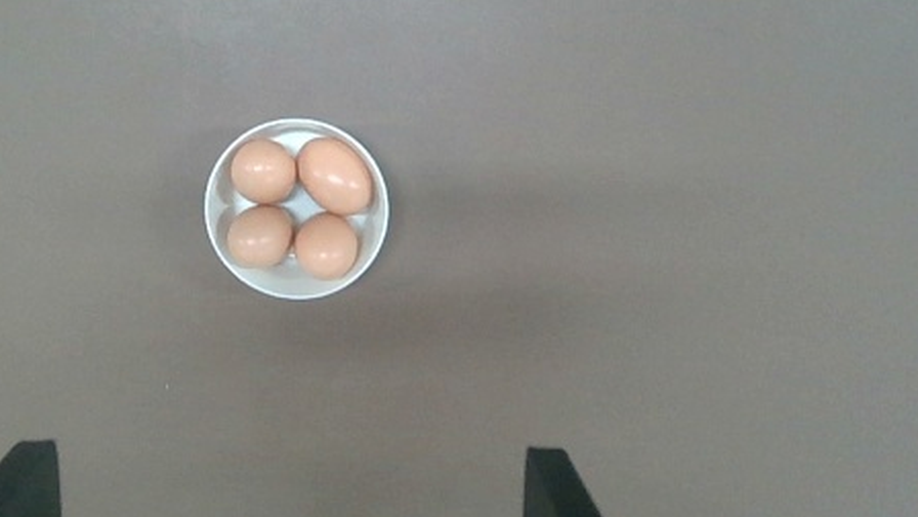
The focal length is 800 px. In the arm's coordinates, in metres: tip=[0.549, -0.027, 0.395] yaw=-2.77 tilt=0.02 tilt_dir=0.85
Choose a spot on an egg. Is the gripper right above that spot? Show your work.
Egg: at (335, 175)
Spot straight below the gripper: (341, 200)
Error right in the image ≈ -0.004 m
Error up in the image ≈ 0.017 m
Image right, in the arm's axes = (cos(yaw), sin(yaw)) = (cos(-2.77), sin(-2.77)) = (-0.932, -0.363)
Image up, in the arm's axes = (-sin(yaw), cos(yaw)) = (0.363, -0.932)
Move = error right × image right + error up × image up = -0.004 × (-0.932, -0.363) + 0.017 × (0.363, -0.932) = (0.010, -0.014) m
Target = tip + move = (0.549, -0.027) + (0.010, -0.014) = (0.559, -0.041) m
Distance to move = √(0.010² + (-0.014)²) = 0.017 m
Lined up (within 0.02 m)? 0.017 < 0.02, so yes
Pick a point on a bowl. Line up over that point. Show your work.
Bowl: at (285, 282)
Spot straight below the gripper: (341, 200)
Error right in the image ≈ -0.038 m
Error up in the image ≈ -0.056 m
Image right, in the arm's axes = (cos(yaw), sin(yaw)) = (cos(-2.77), sin(-2.77)) = (-0.932, -0.363)
Image up, in the arm's axes = (-sin(yaw), cos(yaw)) = (0.363, -0.932)
Move = error right × image right + error up × image up = -0.038 × (-0.932, -0.363) + (-0.056) × (0.363, -0.932) = (0.015, 0.066) m
Target = tip + move = (0.549, -0.027) + (0.015, 0.066) = (0.564, 0.039) m
Distance to move = √(0.015² + 0.066²) = 0.068 m
Lined up before moving (within 0.02 m)? 0.068 ≥ 0.02, so no
